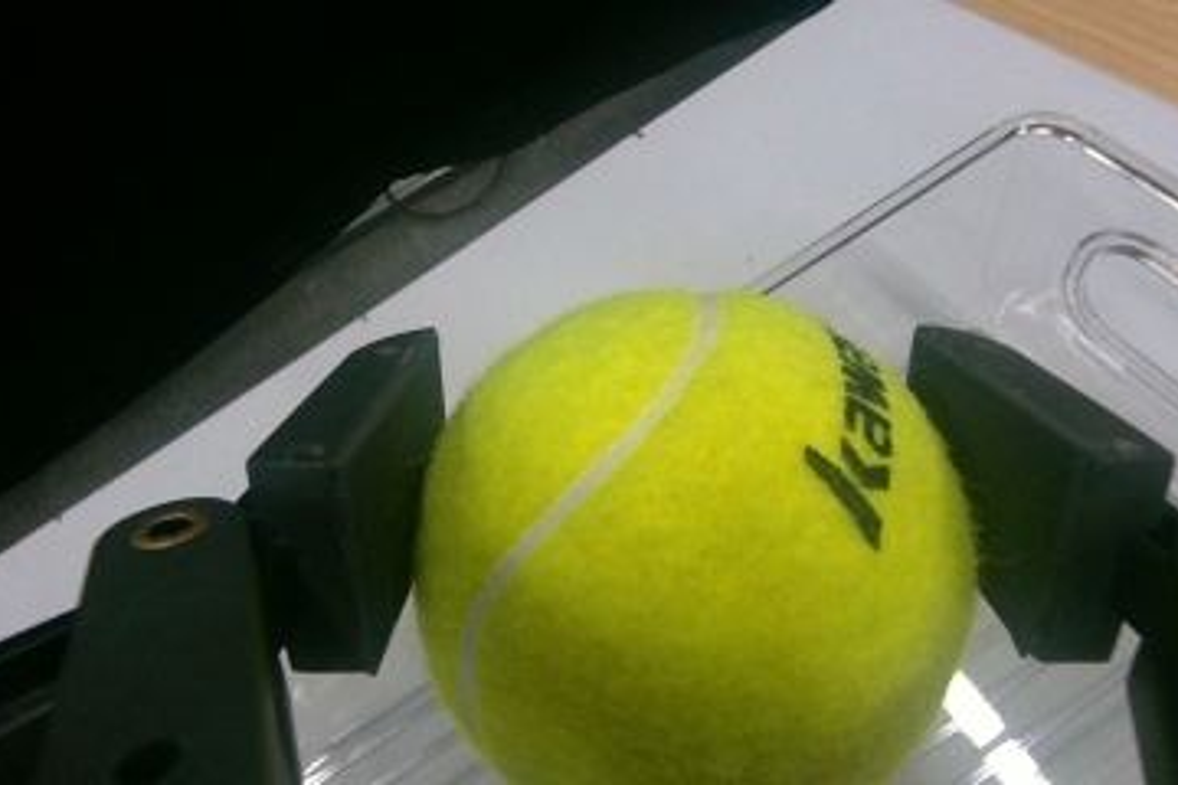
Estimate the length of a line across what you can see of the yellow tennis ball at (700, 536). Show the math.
True size ≈ 6.2 cm
Endpoints: (420, 536), (973, 536)
Apparent size = 973 - 420 = 553 px
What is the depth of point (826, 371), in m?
0.077
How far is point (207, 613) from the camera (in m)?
0.059
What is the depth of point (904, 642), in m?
0.069
